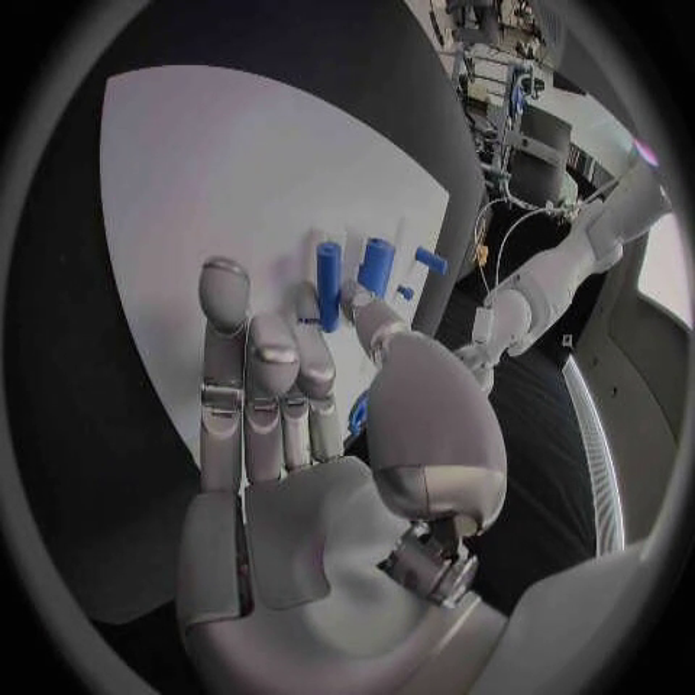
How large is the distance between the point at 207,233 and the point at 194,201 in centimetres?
1.4

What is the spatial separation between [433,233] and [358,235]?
0.189m

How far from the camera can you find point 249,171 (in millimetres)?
75

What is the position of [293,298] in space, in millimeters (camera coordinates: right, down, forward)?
(-34, -27, 133)

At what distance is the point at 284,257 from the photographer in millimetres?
113

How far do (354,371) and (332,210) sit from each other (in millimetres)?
174

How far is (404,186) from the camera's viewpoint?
0.166 meters

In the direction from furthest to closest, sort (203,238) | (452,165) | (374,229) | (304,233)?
(452,165)
(374,229)
(304,233)
(203,238)

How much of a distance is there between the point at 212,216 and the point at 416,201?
21.0 cm

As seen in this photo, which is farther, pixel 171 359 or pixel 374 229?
pixel 374 229

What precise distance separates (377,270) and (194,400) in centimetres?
14.8

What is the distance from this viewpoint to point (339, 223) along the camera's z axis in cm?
13.2

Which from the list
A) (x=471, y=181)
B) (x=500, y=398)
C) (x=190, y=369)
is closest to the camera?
(x=190, y=369)

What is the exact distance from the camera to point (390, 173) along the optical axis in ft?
0.472

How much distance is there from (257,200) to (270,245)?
0.89 inches

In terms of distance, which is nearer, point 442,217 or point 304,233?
point 304,233

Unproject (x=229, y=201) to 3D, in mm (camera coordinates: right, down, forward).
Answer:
(-54, -56, 75)

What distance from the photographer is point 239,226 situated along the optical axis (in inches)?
3.33

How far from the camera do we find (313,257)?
5.09 inches

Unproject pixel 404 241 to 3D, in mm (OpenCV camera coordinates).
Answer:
(74, -100, 210)

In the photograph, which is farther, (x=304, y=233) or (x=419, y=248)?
(x=419, y=248)

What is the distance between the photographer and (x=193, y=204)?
63 millimetres

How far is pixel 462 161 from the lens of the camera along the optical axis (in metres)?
0.253
